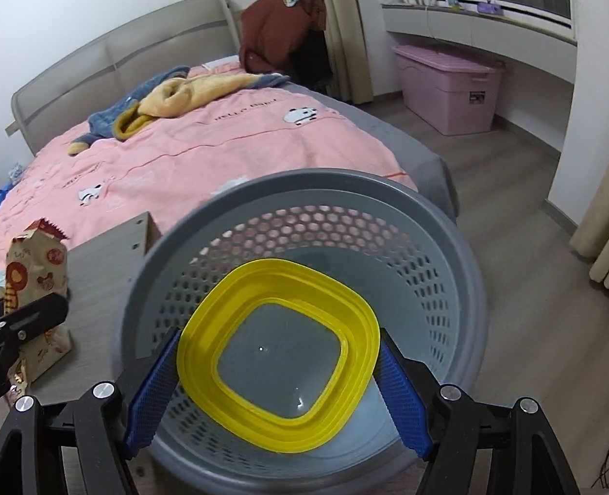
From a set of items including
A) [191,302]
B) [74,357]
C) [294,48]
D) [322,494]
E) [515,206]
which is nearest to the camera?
[322,494]

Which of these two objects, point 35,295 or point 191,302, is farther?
point 191,302

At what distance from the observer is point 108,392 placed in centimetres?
6.1

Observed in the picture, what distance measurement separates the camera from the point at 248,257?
317 mm

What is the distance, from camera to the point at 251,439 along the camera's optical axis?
0.286ft

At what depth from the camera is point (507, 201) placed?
1097 mm

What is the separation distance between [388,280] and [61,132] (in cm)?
246.3

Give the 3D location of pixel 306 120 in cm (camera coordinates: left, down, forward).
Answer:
(-0.8, -29.1, 64.4)

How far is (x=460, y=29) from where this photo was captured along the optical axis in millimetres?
1127

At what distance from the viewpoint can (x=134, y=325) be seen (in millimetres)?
199

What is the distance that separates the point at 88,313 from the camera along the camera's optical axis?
231 millimetres

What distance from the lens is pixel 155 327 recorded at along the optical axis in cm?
22.3

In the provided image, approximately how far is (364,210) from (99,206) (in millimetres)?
547

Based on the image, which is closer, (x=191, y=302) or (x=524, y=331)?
(x=191, y=302)

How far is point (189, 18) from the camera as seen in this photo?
1.550 meters

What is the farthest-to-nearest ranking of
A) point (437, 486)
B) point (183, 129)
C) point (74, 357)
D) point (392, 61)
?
point (392, 61), point (183, 129), point (74, 357), point (437, 486)

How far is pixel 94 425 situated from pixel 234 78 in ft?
3.873

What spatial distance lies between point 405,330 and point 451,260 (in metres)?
0.114

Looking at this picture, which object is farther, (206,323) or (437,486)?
(206,323)

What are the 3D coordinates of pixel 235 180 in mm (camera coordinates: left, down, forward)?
(114, -113, 484)

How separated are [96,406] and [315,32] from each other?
164.1 cm

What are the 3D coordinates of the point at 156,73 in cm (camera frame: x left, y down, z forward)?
(103.0, -127.2, 168.5)

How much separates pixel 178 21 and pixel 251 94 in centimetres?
140.3
